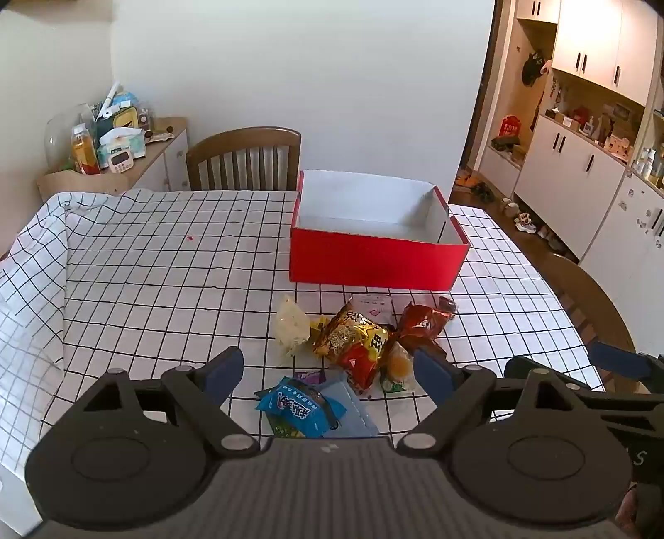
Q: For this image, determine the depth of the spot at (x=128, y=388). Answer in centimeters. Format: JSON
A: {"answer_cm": 7.3}
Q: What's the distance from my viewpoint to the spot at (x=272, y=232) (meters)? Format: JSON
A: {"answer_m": 0.613}
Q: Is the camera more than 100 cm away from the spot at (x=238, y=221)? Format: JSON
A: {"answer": false}
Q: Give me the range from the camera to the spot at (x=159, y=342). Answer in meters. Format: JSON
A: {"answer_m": 0.408}
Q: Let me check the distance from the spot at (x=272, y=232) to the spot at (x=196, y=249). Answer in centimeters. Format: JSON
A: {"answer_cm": 15.7}
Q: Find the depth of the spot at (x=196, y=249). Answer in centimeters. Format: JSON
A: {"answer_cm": 55.9}
